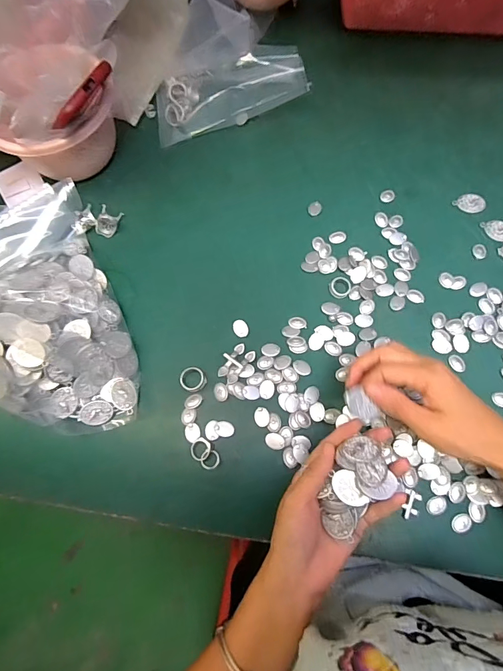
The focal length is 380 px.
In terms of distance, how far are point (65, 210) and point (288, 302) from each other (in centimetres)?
28.6

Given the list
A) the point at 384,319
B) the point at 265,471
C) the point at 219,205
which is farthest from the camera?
the point at 219,205

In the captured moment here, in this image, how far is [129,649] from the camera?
0.94 meters

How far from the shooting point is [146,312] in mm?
434

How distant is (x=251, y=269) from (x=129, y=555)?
0.92 meters

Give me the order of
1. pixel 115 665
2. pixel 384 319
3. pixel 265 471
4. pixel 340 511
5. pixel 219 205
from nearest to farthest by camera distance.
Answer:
pixel 340 511, pixel 265 471, pixel 384 319, pixel 219 205, pixel 115 665

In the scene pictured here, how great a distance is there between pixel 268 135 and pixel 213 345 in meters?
0.29

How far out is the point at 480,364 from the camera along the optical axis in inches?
15.58

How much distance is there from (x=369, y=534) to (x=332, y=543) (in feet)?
0.20

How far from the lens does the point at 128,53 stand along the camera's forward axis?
1.696 ft

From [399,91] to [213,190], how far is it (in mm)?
283

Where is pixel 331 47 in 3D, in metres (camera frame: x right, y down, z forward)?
(0.111, -0.400, 0.533)

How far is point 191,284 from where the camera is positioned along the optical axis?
451mm

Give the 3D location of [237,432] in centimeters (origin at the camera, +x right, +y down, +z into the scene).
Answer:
(-1.5, 9.8, 38.8)

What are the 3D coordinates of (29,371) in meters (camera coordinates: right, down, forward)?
(-0.211, 0.034, 0.364)

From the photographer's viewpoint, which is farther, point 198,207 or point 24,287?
point 198,207

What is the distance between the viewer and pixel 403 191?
463mm

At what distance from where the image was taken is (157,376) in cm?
40.7

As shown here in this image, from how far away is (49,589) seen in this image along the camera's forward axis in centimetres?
98.3

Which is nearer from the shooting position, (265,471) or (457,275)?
(265,471)

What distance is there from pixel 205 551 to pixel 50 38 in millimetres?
1102

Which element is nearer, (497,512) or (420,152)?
(497,512)

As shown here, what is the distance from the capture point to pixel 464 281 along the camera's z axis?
421 mm
